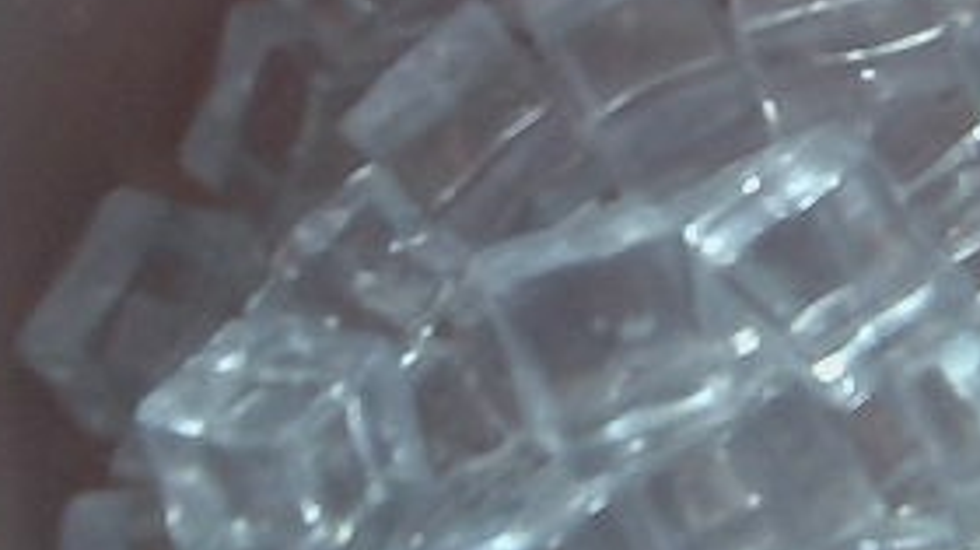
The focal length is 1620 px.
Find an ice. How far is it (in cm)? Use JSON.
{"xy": [155, 271], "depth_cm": 19.3}
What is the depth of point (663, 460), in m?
0.184
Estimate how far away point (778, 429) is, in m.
0.186
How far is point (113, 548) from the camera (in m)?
0.191
